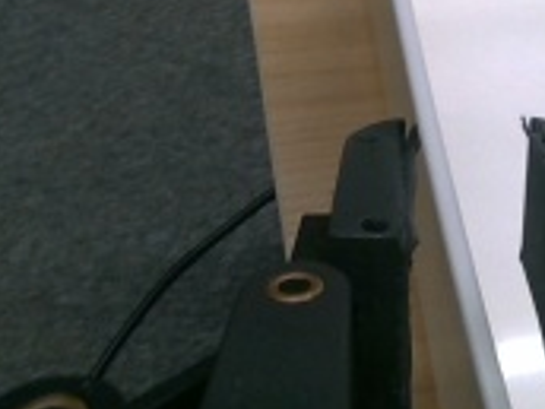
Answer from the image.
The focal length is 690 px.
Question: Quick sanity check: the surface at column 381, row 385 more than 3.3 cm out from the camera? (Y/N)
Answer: Y

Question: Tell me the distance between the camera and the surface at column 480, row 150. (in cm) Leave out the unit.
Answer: 19.6

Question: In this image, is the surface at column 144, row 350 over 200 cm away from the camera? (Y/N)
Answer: N

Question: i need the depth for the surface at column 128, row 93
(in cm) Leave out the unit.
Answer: 97.0

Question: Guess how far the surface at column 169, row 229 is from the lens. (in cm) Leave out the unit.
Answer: 88.3

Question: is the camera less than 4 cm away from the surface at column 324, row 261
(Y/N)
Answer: N

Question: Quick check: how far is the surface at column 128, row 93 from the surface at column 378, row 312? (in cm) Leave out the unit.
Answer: 93.1

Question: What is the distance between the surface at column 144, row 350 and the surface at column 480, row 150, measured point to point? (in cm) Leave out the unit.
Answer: 67.6

